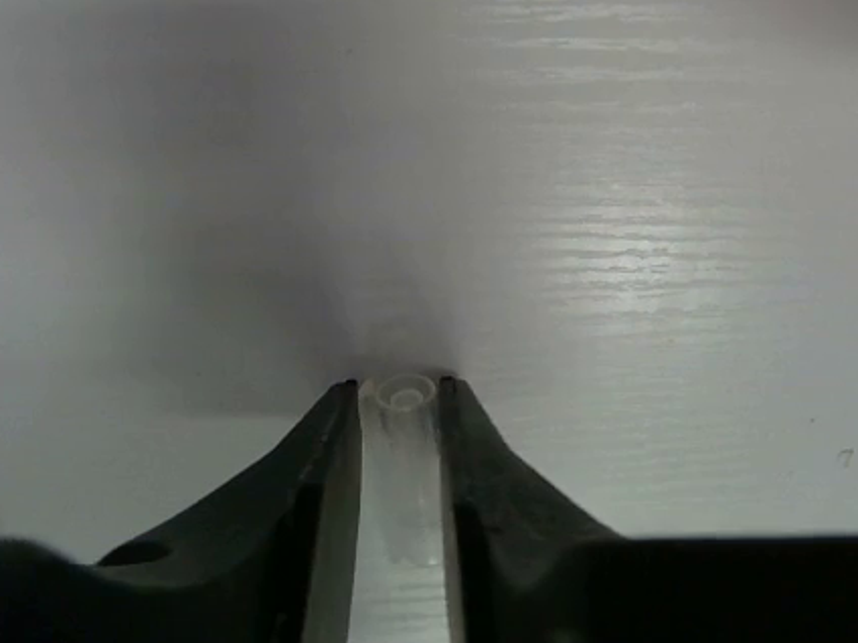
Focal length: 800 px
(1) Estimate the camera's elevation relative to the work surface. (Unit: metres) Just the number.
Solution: 0.131
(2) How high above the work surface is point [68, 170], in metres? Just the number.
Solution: 0.000
